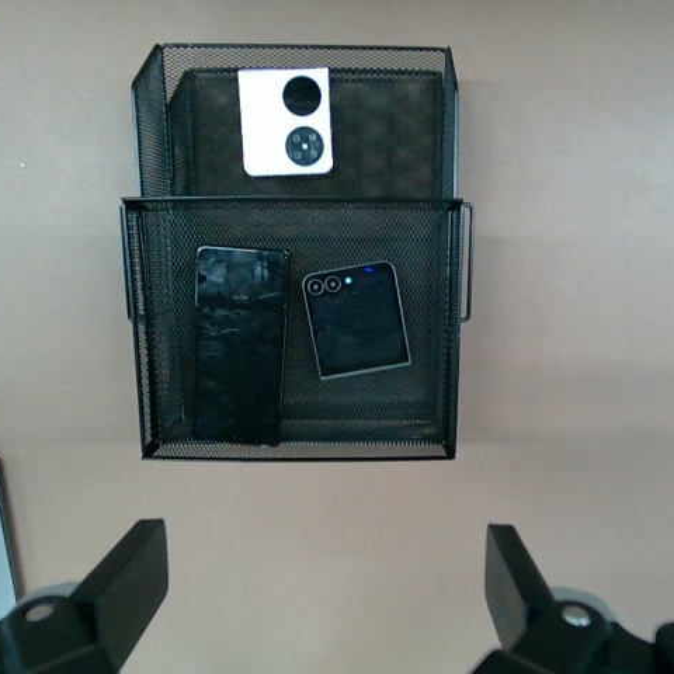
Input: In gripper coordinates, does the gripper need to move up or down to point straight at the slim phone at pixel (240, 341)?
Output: up
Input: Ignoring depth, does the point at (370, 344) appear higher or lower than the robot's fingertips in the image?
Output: higher
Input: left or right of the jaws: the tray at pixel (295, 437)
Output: left
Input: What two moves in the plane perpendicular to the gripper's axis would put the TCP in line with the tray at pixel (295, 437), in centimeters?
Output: 4.6 cm to the left; 5.4 cm down
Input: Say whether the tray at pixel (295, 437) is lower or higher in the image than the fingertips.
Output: higher
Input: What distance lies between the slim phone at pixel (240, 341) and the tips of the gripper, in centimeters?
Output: ~27.9 cm
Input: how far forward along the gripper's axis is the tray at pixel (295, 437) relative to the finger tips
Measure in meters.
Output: ~0.280 m
